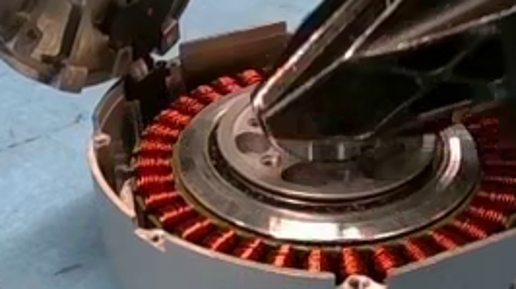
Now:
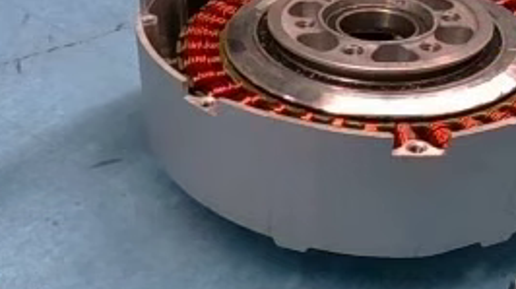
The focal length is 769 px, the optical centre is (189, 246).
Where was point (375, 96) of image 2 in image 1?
[321, 218]
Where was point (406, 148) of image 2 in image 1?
[348, 284]
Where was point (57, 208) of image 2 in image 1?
out of view
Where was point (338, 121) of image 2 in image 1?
[285, 247]
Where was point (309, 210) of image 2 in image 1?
out of view
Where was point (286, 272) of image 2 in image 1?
out of view
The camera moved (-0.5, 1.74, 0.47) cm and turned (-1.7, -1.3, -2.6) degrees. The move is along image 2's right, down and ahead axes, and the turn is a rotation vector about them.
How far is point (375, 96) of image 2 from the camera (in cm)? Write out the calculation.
Same point in image 1: (321, 218)
Lens distortion: small
With the camera's turn undone = (321, 218) rotated by (1.7, 1.3, 2.6) degrees = (341, 201)
Shift in y = 201 − 96 = 105 px
Pixels from centre = 201 − 246 = -45 px
Depth = (focal length × move down − pixels from centre × move ahead) / shift = (769 × 1.74 − (-45) × 0.47) / 105 = (1338.06 − (-21.15)) / 105 = 1359.21 / 105 = 12.9 cm
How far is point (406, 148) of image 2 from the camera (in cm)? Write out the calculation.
Same point in image 1: (348, 284)
Lens distortion: small
With the camera's turn undone = (348, 284) rotated by (1.7, 1.3, 2.6) degrees = (365, 269)
Shift in y = 269 − 148 = 121 px
Pixels from centre = 269 − 246 = 23 px
Depth = (focal length × move down − pixels from centre × move ahead) / shift = (769 × 1.74 − 23 × 0.47) / 121 = (1338.06 − 10.81) / 121 = 1327.25 / 121 = 11.0 cm
